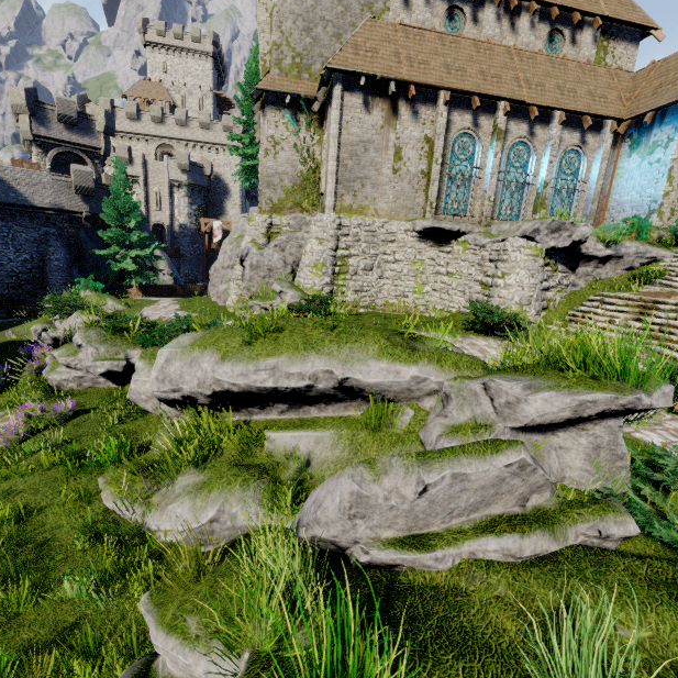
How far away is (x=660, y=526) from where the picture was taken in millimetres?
3851

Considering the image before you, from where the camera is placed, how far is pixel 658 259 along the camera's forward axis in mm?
14774

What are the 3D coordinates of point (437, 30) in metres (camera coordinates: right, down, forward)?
(5.10, -15.91, 18.42)

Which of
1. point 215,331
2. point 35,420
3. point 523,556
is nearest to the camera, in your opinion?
point 523,556

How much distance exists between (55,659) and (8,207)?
32.8m

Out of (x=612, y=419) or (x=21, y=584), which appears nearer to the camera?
(x=612, y=419)

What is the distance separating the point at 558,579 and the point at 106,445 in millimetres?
8847

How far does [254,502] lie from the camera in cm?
558

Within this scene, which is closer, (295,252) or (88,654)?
(88,654)

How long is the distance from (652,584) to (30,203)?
37.1 metres

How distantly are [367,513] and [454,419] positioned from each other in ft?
7.19

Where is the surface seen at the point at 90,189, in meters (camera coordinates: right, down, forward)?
(-19.90, -11.94, 28.20)

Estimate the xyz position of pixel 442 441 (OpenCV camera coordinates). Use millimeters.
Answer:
(1472, 1462, 5002)

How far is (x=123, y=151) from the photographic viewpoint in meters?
42.9

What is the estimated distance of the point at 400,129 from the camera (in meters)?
16.4

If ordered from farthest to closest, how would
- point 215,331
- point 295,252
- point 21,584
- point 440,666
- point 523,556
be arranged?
point 295,252 > point 215,331 > point 21,584 > point 523,556 > point 440,666

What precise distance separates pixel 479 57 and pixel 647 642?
21.8 m

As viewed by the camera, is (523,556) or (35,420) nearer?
(523,556)

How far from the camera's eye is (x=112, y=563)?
559 cm

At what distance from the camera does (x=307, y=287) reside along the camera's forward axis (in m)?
15.9

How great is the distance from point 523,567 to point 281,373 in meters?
4.56

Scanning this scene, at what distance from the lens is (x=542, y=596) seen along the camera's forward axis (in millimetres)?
3010

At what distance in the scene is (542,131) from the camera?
17612mm
